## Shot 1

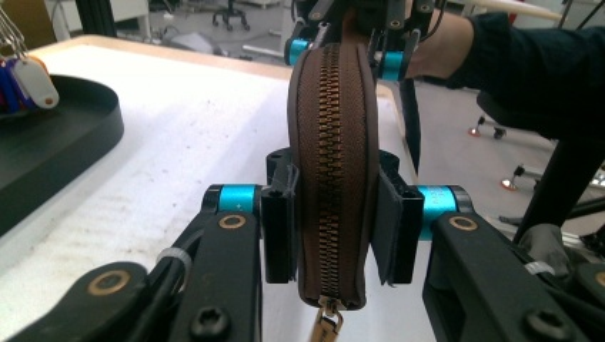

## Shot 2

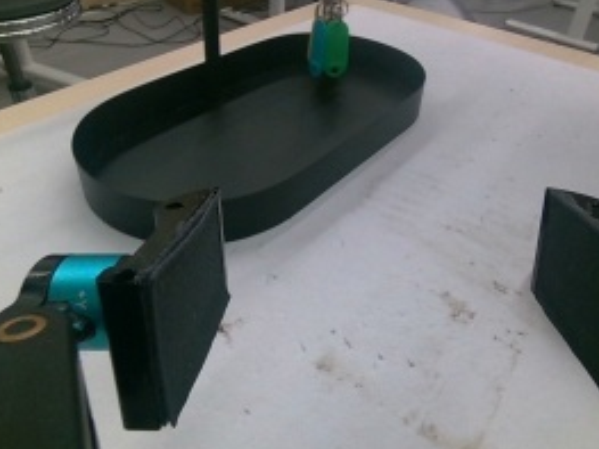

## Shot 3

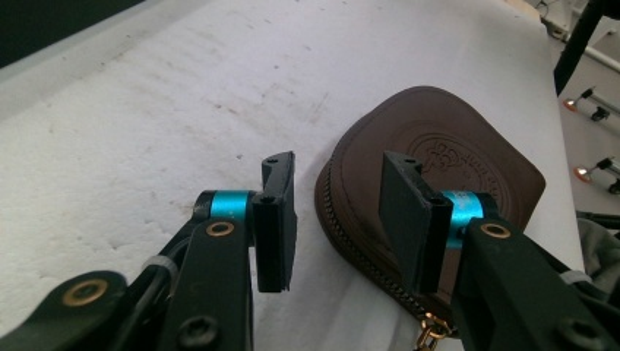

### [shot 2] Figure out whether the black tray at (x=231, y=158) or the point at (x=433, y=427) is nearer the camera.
the point at (x=433, y=427)

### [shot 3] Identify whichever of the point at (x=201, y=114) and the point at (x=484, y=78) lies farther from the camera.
the point at (x=484, y=78)

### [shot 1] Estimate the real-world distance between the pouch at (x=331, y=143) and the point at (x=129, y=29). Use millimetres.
about 2886 millimeters

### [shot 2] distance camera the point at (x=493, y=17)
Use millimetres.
about 2706 millimeters

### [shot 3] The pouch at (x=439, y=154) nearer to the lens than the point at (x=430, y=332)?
nope

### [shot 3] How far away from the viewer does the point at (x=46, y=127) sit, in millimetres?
about 125 millimeters

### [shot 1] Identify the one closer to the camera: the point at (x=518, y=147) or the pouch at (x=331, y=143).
the pouch at (x=331, y=143)

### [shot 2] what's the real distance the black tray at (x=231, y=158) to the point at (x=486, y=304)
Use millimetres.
about 195 millimeters

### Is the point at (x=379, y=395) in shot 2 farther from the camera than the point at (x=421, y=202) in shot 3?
yep

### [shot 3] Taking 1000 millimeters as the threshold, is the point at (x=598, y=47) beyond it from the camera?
yep

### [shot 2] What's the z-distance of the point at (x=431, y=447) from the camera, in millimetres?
about 192 millimeters

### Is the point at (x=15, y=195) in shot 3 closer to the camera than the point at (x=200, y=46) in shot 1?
yep

